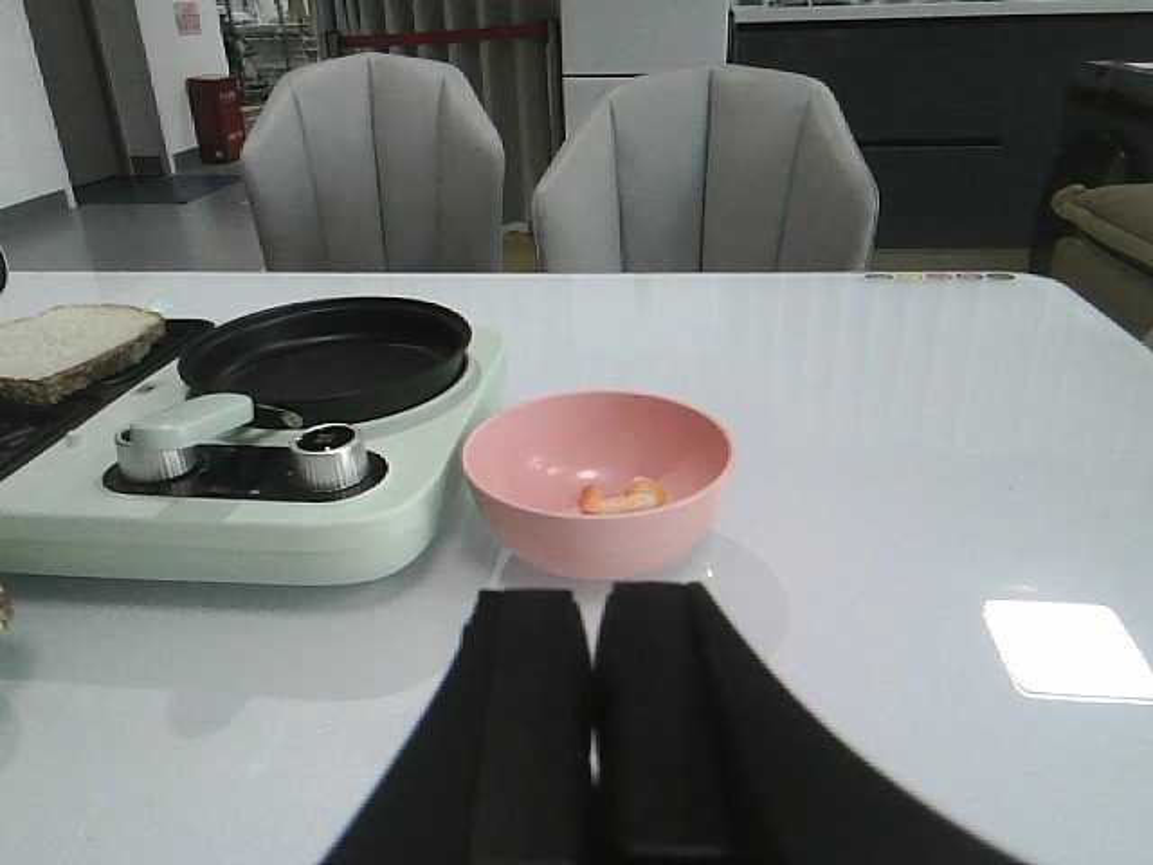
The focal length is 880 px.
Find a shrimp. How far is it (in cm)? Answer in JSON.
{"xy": [642, 494], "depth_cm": 44.8}
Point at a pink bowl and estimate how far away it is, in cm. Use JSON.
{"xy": [530, 458], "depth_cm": 47.1}
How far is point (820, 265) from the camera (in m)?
1.221
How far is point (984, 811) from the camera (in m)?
0.305
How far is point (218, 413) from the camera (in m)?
0.396
